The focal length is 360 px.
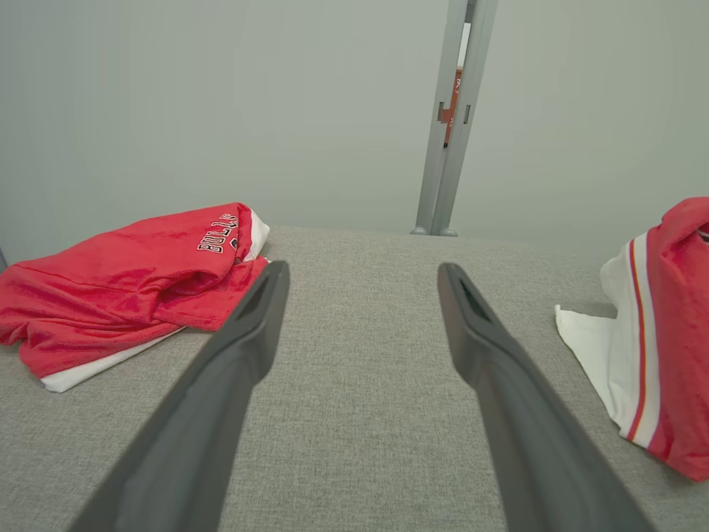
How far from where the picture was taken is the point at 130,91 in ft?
2.088

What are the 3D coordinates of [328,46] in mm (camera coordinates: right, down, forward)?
(-46, -384, 612)

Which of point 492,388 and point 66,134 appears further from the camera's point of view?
point 66,134

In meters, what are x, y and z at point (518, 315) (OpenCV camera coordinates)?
(0.146, 0.044, 0.322)

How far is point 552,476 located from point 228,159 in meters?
0.752

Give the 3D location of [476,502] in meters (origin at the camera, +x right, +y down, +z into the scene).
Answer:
(0.065, 0.126, 0.193)

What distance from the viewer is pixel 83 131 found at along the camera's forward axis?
0.670 meters

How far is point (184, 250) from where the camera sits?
0.326 metres

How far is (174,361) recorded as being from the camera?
0.258 metres

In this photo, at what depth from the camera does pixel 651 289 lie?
0.778 ft

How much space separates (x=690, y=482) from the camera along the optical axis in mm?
204

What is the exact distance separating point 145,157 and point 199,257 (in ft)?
1.703

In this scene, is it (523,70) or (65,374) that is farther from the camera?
(523,70)

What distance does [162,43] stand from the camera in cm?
60.1

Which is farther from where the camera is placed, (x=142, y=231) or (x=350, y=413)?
(x=142, y=231)

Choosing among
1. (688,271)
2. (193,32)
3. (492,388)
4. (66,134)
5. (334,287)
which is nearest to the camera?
(492,388)

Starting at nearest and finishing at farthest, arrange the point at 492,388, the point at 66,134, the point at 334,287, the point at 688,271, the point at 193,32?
1. the point at 492,388
2. the point at 688,271
3. the point at 334,287
4. the point at 193,32
5. the point at 66,134

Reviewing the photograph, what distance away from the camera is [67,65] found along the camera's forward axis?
60.9 centimetres

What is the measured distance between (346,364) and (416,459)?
7.9 cm

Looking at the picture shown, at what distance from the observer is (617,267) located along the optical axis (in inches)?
11.64

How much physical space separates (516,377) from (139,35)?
0.784 metres

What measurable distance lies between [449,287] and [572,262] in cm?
40.4

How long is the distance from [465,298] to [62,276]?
33.3cm
